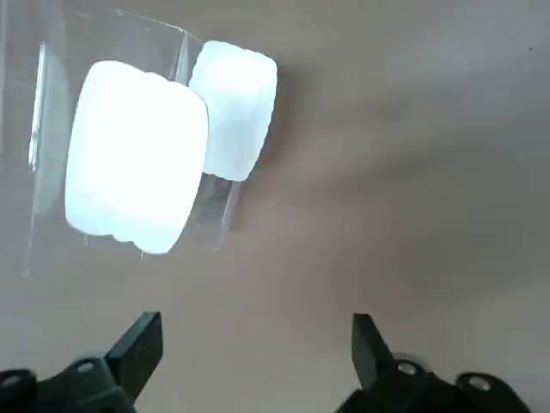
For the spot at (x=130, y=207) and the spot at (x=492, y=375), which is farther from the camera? Comparing the spot at (x=492, y=375) and the spot at (x=130, y=207), the more distant object is the spot at (x=492, y=375).
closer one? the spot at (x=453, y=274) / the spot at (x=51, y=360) The nearer to the camera, of the spot at (x=453, y=274) and the spot at (x=51, y=360), is the spot at (x=453, y=274).
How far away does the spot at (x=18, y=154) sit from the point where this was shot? The distance from the camera to the spot at (x=18, y=154) comes out to 0.489 metres.
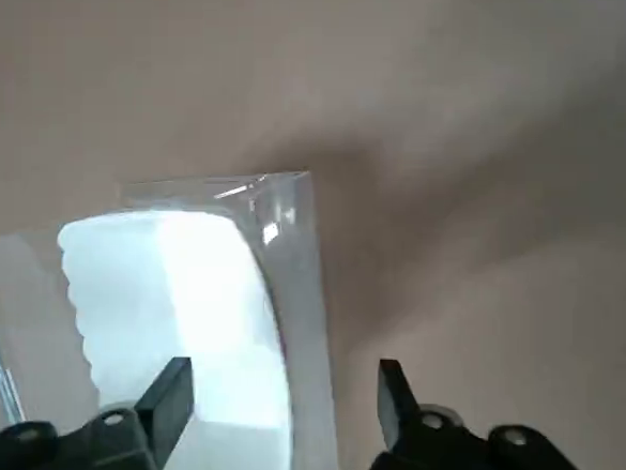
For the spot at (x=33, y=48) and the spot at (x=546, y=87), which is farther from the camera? Comparing the spot at (x=546, y=87) and the spot at (x=33, y=48), the more distant object is the spot at (x=33, y=48).
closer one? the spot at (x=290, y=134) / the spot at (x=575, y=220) The nearer to the camera, of the spot at (x=290, y=134) and the spot at (x=575, y=220), is the spot at (x=575, y=220).
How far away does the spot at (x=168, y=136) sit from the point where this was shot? The distance from the camera to the spot at (x=168, y=136) comes out to 0.282 metres.
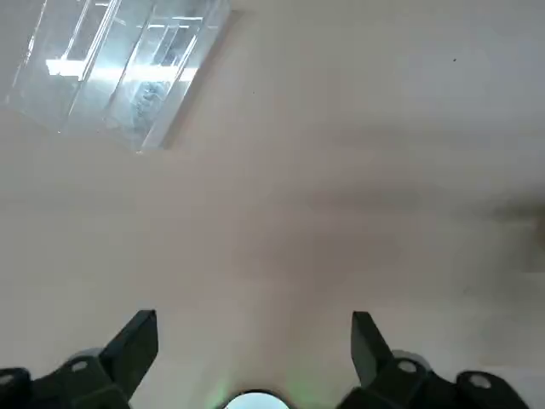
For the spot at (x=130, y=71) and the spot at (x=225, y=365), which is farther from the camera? Comparing the spot at (x=225, y=365) and the spot at (x=130, y=71), the more distant object is the spot at (x=225, y=365).
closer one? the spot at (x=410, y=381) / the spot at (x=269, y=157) The nearer to the camera, of the spot at (x=410, y=381) and the spot at (x=269, y=157), is the spot at (x=410, y=381).
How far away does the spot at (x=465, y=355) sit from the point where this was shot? The distance from the camera to the spot at (x=465, y=355) comes out to 0.643 metres.
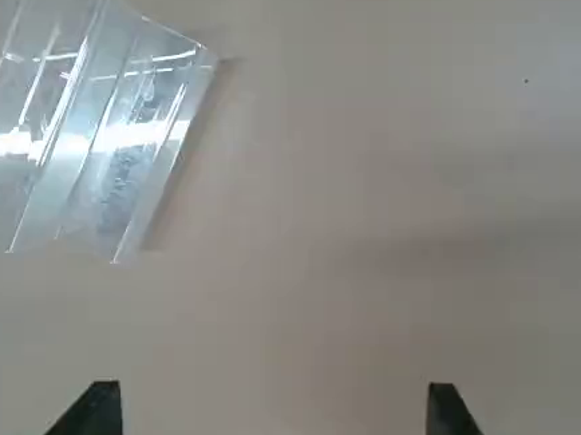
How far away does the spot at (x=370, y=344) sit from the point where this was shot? The distance from the camera to the spot at (x=370, y=344) comes out to 0.604 metres.
